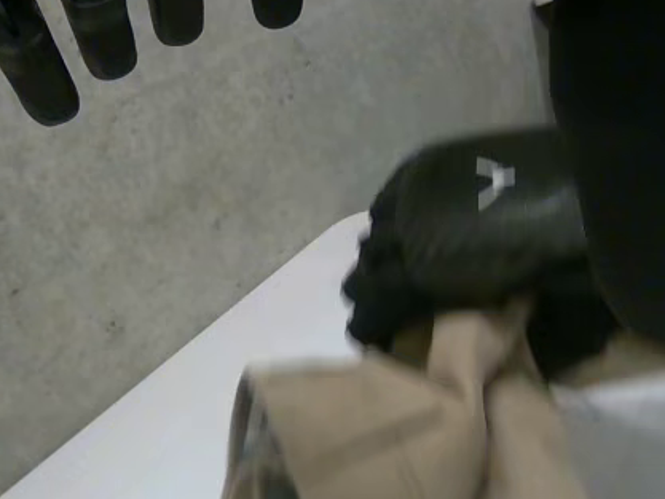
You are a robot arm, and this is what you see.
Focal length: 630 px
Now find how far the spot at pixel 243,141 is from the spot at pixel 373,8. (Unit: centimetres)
Close to 43.2 cm.
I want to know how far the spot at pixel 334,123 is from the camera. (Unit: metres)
About 1.038 m.
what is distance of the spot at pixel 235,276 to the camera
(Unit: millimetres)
That's 855 mm.
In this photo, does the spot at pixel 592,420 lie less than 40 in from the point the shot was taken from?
Yep.
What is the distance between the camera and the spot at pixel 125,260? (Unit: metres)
About 0.732 m from the camera.
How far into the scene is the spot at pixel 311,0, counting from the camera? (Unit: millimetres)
1021 mm from the camera.
